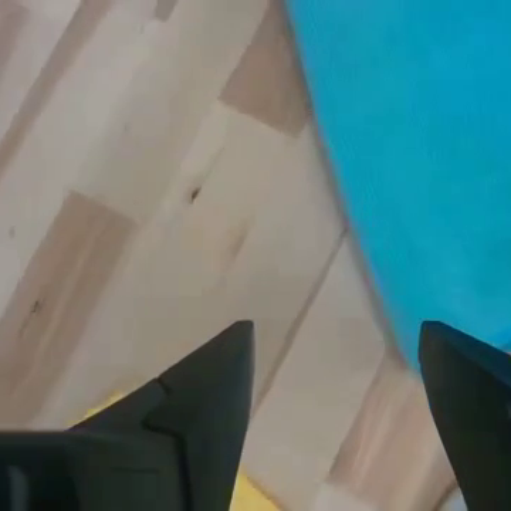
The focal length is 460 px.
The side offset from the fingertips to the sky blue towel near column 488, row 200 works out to 8.8 centimetres to the right.
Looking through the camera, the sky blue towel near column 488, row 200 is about 23.4 centimetres away.
